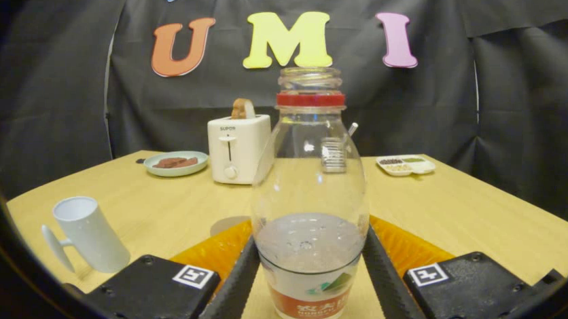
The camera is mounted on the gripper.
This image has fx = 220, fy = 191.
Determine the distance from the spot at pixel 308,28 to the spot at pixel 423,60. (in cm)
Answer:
51.1 centimetres
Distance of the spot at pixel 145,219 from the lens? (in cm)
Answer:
33.3 centimetres
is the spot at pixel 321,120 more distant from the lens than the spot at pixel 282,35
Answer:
no
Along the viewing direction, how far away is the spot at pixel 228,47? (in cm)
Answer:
77.8 centimetres
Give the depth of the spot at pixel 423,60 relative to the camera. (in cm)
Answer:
70.8 centimetres
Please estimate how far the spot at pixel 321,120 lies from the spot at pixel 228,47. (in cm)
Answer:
87.8 centimetres
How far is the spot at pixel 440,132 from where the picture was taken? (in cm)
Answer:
77.0 centimetres
